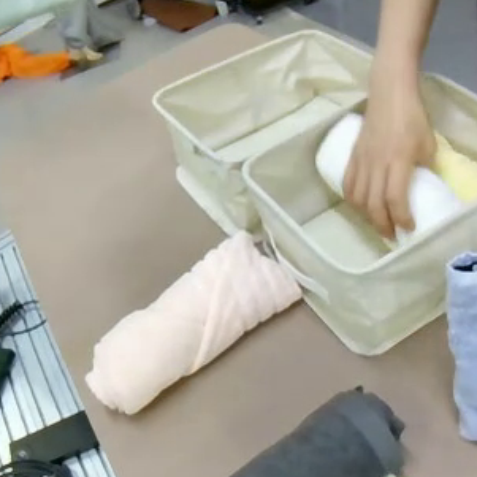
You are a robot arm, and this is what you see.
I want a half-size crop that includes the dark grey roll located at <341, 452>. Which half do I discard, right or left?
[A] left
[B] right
[A]
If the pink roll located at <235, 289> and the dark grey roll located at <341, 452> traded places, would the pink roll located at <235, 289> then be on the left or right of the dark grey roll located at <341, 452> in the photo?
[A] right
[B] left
[A]
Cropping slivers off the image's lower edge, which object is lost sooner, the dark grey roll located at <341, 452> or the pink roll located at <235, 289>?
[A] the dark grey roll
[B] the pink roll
[A]
